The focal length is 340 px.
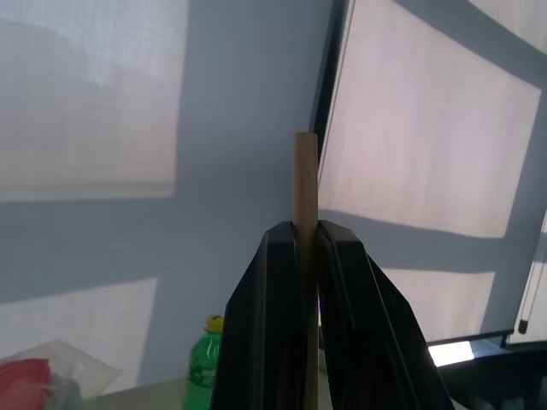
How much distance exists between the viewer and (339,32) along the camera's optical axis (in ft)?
2.736

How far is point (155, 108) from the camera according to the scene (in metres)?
0.662

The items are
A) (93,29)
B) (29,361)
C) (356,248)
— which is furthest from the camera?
(93,29)

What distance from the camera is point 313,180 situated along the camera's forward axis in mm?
96

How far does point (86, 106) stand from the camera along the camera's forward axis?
595 millimetres

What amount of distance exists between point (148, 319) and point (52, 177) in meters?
0.351

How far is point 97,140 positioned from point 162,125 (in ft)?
0.408

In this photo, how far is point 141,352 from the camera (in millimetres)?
737

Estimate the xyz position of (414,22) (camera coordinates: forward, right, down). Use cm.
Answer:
(94.0, 39.4, -52.1)

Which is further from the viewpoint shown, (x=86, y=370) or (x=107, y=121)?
(x=107, y=121)

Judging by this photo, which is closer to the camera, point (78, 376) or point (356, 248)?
point (356, 248)

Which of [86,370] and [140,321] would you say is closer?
[86,370]

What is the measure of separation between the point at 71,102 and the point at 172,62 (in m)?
0.197

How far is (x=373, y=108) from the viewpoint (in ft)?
3.105

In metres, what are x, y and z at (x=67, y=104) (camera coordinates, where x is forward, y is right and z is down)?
(0.577, -0.355, -0.178)

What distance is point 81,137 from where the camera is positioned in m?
0.604

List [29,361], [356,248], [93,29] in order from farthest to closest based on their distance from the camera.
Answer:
[93,29] > [29,361] > [356,248]

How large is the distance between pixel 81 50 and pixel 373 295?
0.677 m

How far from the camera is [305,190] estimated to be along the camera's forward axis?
9.6 cm

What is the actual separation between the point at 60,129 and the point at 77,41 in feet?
0.497

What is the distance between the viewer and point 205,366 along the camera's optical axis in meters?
0.460

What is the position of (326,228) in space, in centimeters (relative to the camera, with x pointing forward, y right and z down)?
(8.9, 1.4, 0.6)

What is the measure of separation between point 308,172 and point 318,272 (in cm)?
2.8
